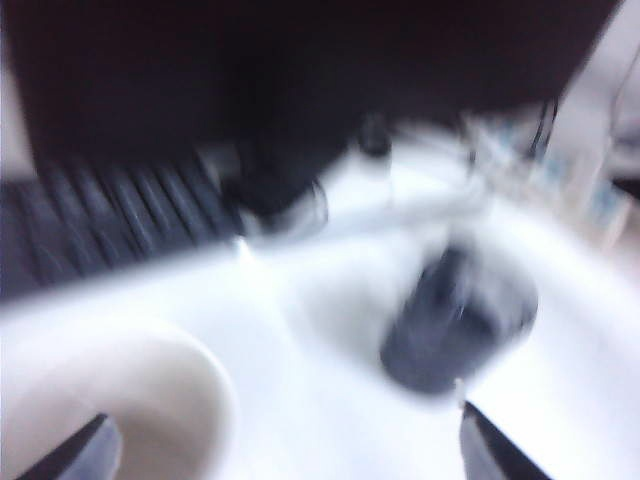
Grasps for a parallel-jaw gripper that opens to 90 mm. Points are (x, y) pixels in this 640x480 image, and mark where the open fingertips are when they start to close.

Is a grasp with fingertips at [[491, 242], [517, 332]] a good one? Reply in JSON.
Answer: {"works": false, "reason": "finger_hits_object"}

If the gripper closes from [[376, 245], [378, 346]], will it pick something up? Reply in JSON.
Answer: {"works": false, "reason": "misses"}

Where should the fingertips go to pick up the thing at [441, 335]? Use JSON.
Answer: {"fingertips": [[401, 277], [532, 343]]}

